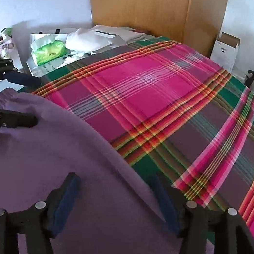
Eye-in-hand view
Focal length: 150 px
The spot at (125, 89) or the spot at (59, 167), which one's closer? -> the spot at (59, 167)
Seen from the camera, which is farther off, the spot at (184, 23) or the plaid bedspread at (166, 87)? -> the spot at (184, 23)
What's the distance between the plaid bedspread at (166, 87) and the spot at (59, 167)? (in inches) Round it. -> around 7 in
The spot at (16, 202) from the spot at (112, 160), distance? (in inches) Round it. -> around 4 in
